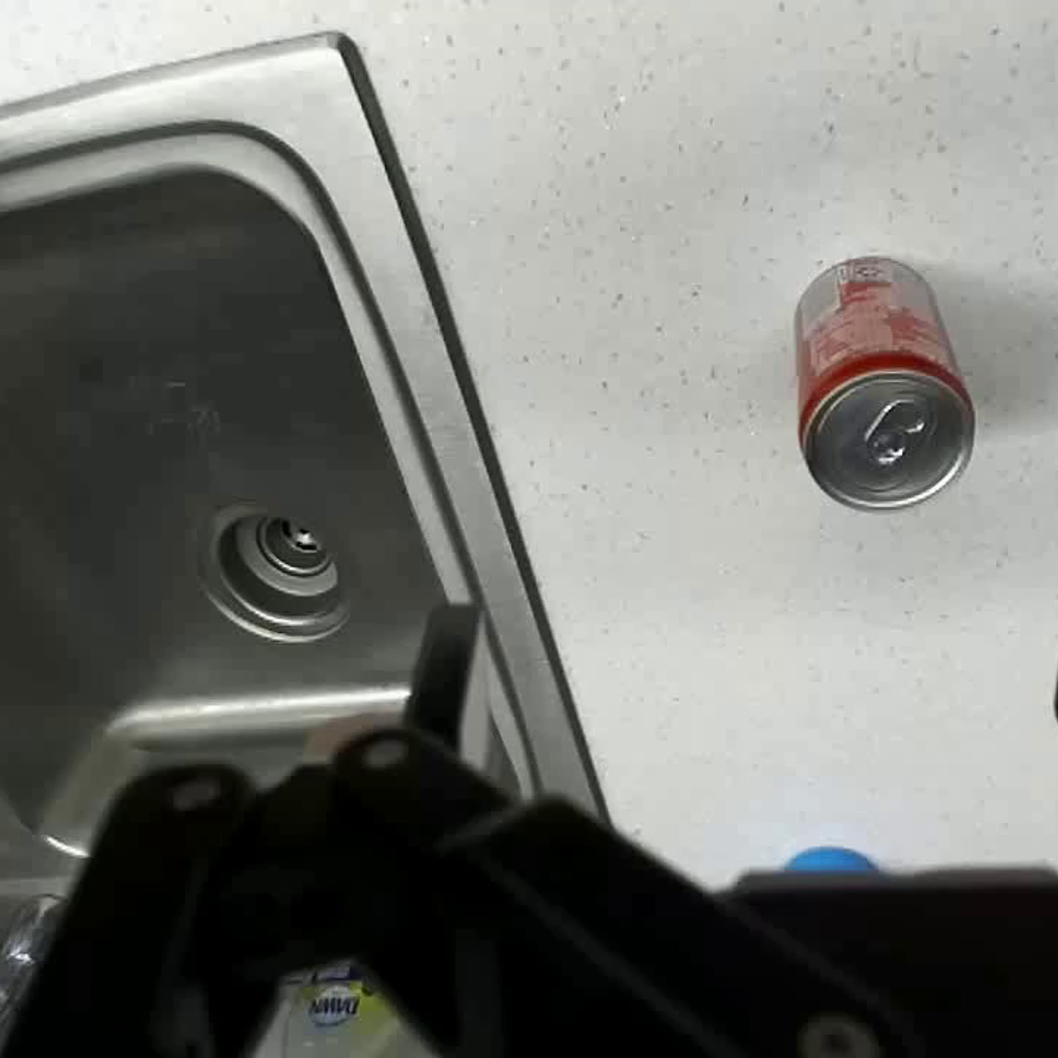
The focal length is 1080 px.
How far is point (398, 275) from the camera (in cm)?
46.2
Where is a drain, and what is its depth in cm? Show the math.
Position in the image: (271, 570)
Opposite edges: (204, 557), (343, 594)
Apparent span = √((343 - 204)² + (594 - 557)²) = 144 px
Actual span ≈ 10.1 cm
Distance from the camera = focal length × actual span / apparent span = 1080 × 10.1 / 144 = 75.8 cm
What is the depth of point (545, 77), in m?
0.414
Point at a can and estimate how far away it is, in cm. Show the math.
Position in the image: (885, 401)
Opposite edges: (798, 387), (961, 378)
Apparent span = √((961 - 798)² + (387 - 378)²) = 163 px
Actual span ≈ 5.2 cm
Distance from the camera = focal length × actual span / apparent span = 1080 × 5.2 / 163 = 34.5 cm
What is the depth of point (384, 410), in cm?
50.6
